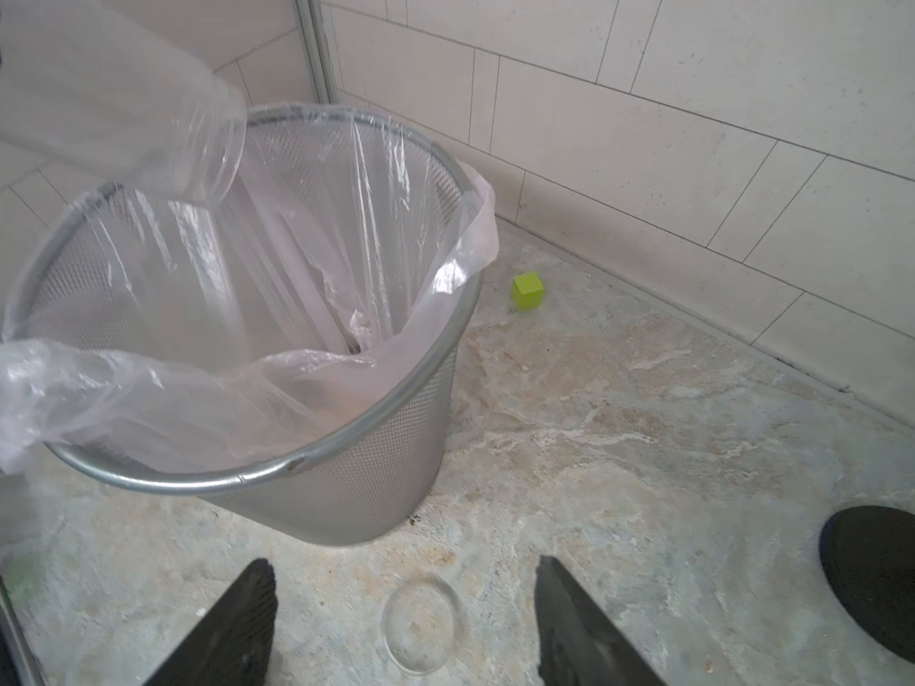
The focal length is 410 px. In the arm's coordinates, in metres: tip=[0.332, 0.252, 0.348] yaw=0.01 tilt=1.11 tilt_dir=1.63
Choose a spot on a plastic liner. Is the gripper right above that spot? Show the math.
Plastic liner: at (226, 326)
Going straight down, the gripper lands at: (437, 648)
Gap right in the image ≈ -0.156 m
Gap up in the image ≈ 0.193 m
Image right, in the arm's axes = (cos(yaw), sin(yaw)) = (cos(0.01), sin(0.01)) = (1.000, 0.010)
Image up, in the arm's axes = (-sin(yaw), cos(yaw)) = (-0.010, 1.000)
Move = gap right × image right + gap up × image up = -0.156 × (1.000, 0.010) + 0.193 × (-0.010, 1.000) = (-0.158, 0.191) m
New position = tip + move = (0.332, 0.252) + (-0.158, 0.191) = (0.174, 0.443) m
Length of the move = √((-0.158)² + 0.191²) = 0.248 m
Lined up (within 0.02 m)? 0.248 ≥ 0.02, so no
